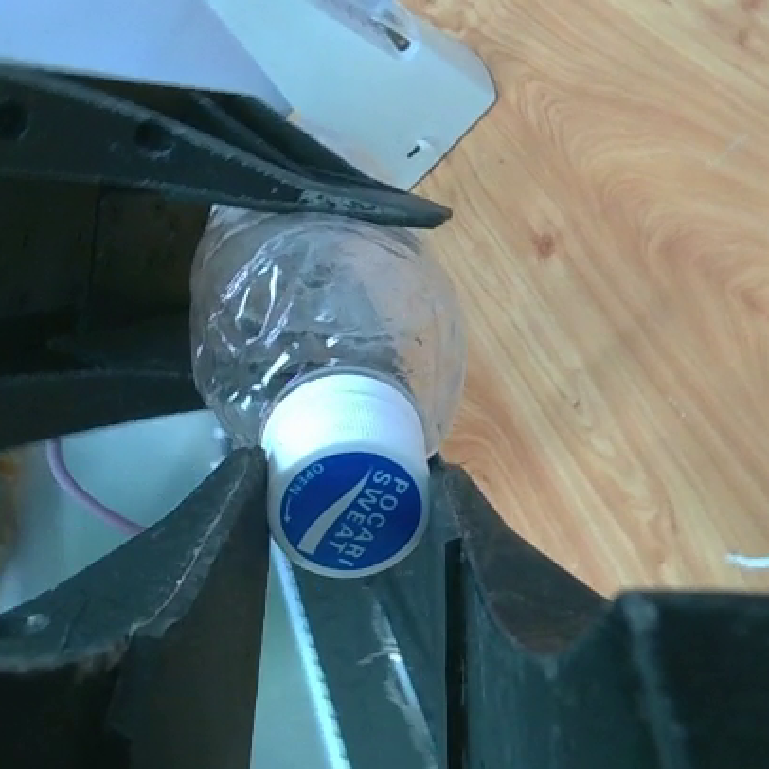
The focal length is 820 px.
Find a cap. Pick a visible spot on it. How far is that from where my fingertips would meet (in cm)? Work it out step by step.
Where the fingertips would meet: pixel (351, 473), depth ≈ 14.9 cm
Cap: pixel (343, 430), depth ≈ 13.9 cm
Ahead = object depth - fingertip depth = 13.9 - 14.9 = -1.0 cm
Right of the fingertips ≈ -0.1 cm
Down from the fingertips ≈ -0.8 cm
Distance = √(ahead² + right² + down²) = √((-1.0)² + (-0.1)² + (-0.8)²) = 1.3 cm
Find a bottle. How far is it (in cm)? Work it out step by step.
Position in the image: (328, 326)
Opposite edges: (198, 387), (457, 404)
Size in pixels = √((457 - 198)² + (404 - 387)²) = 260 px
Real size ≈ 6.1 cm
Depth = focal length × real size / size in pixels = 820 × 6.1 / 260 = 19.2 cm
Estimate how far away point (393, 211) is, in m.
0.211
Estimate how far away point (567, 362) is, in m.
0.413
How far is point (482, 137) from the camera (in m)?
0.525
